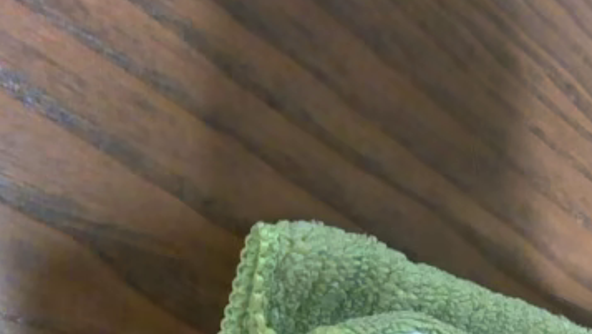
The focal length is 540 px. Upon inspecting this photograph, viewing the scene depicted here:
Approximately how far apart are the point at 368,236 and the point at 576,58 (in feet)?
0.25

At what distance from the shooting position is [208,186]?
10.4cm

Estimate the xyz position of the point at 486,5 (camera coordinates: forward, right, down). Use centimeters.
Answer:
(12.6, 4.5, -3.8)

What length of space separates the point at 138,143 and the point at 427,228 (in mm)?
65

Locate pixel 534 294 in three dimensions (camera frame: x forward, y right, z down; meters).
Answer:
(0.137, 0.065, 0.035)

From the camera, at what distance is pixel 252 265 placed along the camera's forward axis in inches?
4.13

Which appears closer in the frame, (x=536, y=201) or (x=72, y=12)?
(x=72, y=12)

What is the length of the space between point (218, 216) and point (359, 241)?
0.03m

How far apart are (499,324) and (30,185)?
4.14 inches

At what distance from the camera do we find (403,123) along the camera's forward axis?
119 millimetres

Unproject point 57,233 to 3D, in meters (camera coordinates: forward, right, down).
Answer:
(0.095, -0.039, 0.011)

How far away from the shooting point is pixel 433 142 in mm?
122

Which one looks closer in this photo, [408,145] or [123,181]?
[123,181]

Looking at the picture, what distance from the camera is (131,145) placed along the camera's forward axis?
0.323 ft

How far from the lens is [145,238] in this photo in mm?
100

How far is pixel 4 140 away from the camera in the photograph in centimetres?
9.2

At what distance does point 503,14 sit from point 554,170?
4.3 centimetres

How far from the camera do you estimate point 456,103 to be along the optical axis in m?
0.12

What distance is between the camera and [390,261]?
115mm

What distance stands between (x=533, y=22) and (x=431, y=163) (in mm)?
46

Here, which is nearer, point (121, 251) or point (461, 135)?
point (121, 251)
